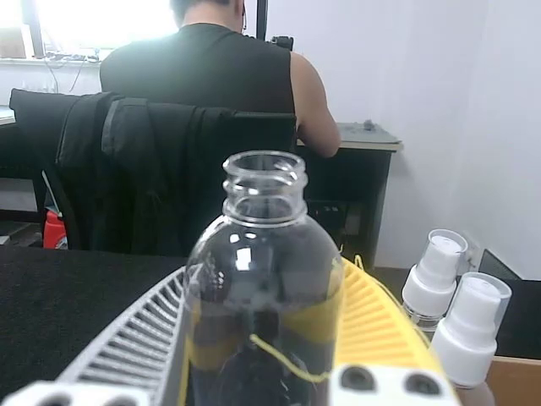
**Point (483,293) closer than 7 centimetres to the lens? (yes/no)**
no

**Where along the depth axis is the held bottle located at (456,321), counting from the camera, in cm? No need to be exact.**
I'd estimate 15 centimetres.

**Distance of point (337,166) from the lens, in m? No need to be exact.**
I'd estimate 1.71 metres.

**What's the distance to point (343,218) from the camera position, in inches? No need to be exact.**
The depth is 68 inches.

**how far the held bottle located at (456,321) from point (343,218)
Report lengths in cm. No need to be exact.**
Just about 161 centimetres.

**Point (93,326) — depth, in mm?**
Point (93,326) sits about 334 millimetres away.

